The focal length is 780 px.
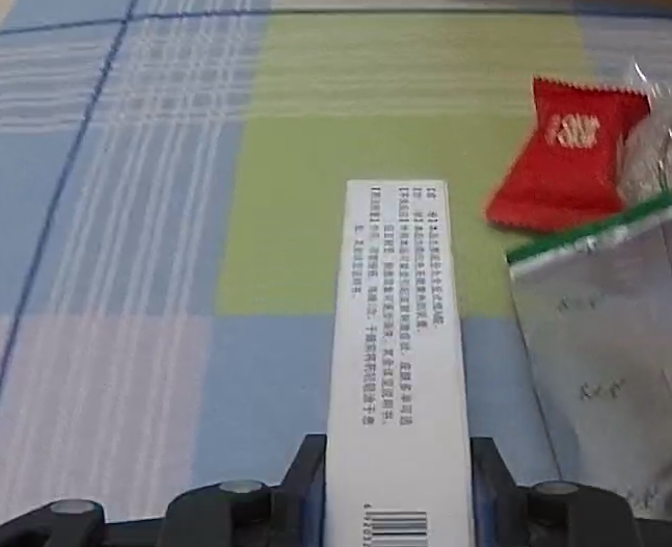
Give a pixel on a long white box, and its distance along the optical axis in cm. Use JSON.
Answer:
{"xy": [400, 354], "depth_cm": 14.6}

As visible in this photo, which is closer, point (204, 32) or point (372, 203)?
point (372, 203)

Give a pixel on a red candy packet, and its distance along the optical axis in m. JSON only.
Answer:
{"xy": [564, 156], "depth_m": 0.256}

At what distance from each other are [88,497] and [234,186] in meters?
0.126

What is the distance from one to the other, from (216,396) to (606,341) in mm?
115

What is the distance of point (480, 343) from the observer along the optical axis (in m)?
0.236

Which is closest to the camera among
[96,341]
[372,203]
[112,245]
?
[372,203]

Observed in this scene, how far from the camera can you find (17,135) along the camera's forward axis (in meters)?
0.316

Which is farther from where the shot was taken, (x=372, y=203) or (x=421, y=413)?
(x=372, y=203)

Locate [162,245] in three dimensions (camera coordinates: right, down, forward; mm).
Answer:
(-62, -10, 271)

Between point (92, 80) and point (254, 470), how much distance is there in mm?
205

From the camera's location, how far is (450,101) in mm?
307

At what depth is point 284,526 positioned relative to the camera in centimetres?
10.4

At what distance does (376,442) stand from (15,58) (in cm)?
30.7

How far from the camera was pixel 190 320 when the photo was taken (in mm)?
250

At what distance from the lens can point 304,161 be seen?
0.956 ft

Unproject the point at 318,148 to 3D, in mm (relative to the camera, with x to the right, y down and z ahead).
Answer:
(-7, -48, 295)

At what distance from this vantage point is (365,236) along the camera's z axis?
0.172 meters

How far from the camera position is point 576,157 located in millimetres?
253
